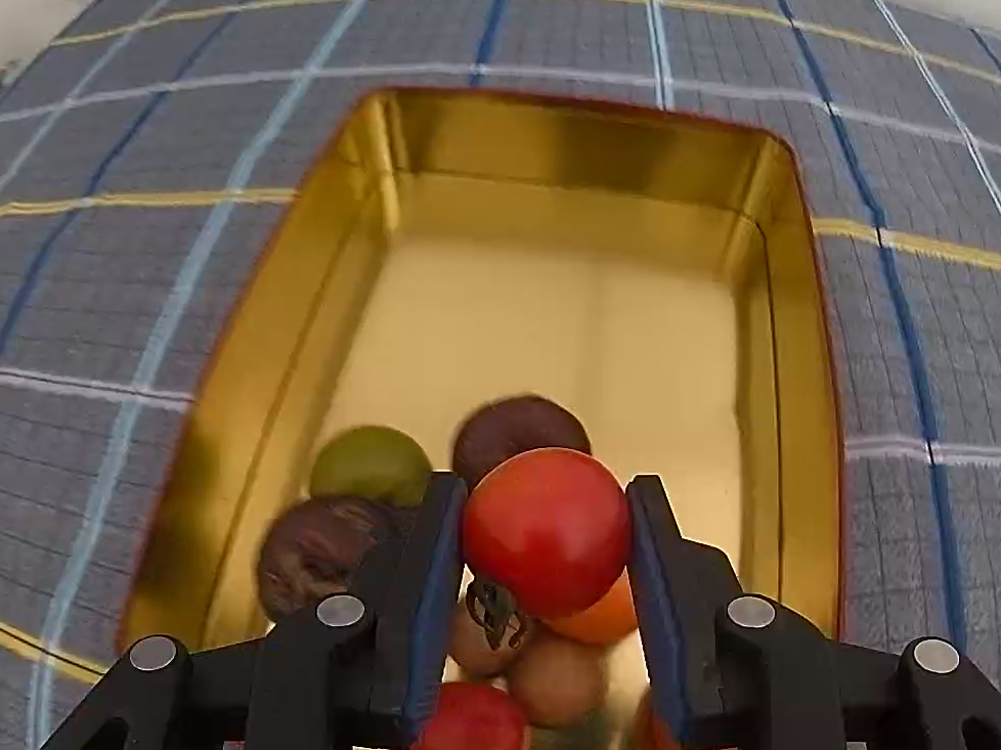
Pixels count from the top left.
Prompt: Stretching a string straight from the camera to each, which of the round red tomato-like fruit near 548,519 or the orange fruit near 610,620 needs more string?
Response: the orange fruit

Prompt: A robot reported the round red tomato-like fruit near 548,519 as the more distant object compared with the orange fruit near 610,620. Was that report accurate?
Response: no

